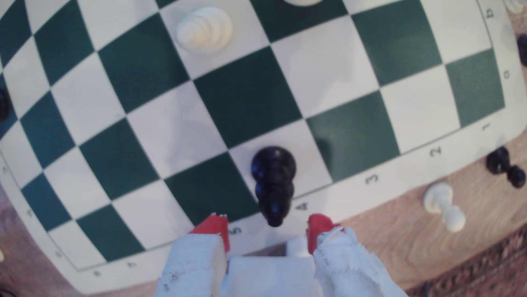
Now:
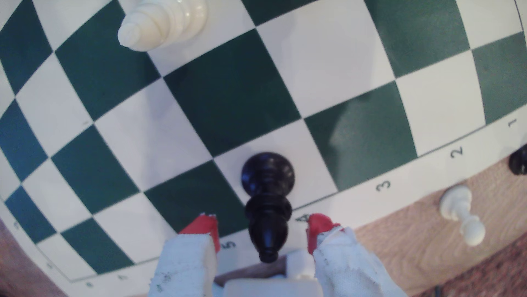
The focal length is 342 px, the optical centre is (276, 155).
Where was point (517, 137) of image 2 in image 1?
[492, 140]
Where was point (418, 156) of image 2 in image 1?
[401, 153]
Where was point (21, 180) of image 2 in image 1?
[43, 167]
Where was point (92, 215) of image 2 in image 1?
[111, 201]
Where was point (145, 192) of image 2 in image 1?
[165, 179]
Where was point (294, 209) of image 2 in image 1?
[294, 198]
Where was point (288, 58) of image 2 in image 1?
[294, 69]
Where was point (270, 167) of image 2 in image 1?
[277, 157]
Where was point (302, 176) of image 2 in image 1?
[302, 167]
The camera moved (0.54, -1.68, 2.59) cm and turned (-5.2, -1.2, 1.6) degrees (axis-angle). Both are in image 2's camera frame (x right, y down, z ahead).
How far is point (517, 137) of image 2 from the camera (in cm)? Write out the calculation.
In image 1: (492, 140)
Lens distortion: too large to triangulate
Estimated depth: about 12.4 cm
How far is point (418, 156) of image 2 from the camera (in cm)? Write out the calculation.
In image 1: (401, 153)
Lens distortion: too large to triangulate
Estimated depth: about 12.8 cm
